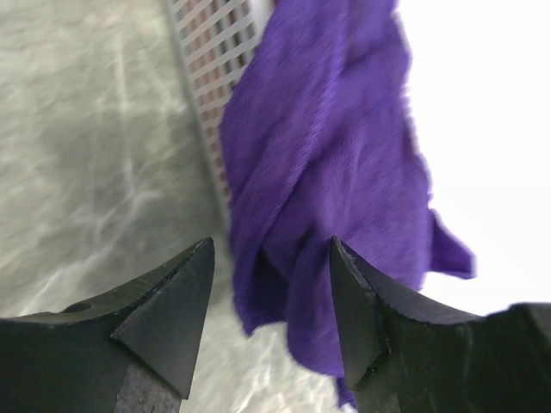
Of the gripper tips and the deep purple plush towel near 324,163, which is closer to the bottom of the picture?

the gripper tips

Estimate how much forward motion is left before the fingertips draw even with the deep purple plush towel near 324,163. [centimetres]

2.1 centimetres

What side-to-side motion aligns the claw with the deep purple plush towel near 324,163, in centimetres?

2.2 centimetres right

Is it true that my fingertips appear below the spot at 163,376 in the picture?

no

